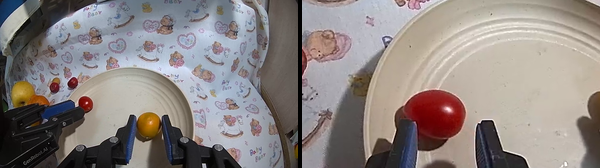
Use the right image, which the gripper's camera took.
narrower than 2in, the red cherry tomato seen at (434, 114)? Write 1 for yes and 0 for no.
1
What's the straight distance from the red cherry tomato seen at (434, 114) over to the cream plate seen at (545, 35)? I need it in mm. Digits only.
103
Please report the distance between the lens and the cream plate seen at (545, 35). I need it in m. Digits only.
0.20
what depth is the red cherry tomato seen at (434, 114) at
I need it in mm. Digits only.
134
